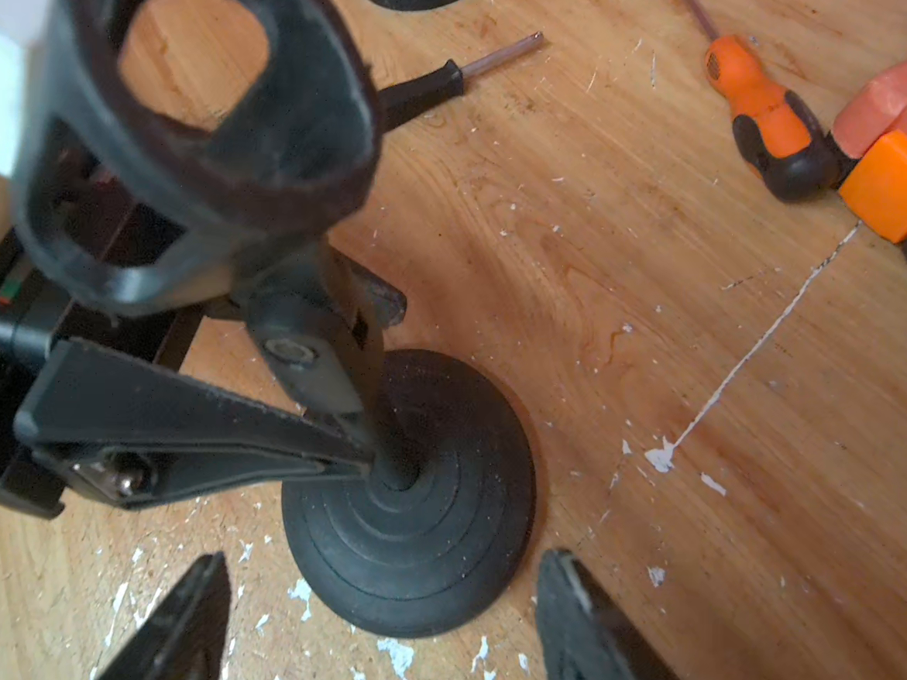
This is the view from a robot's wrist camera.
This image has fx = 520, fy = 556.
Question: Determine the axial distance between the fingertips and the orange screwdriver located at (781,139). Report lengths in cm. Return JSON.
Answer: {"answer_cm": 20.0}

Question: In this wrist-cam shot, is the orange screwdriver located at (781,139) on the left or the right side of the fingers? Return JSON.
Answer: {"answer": "right"}

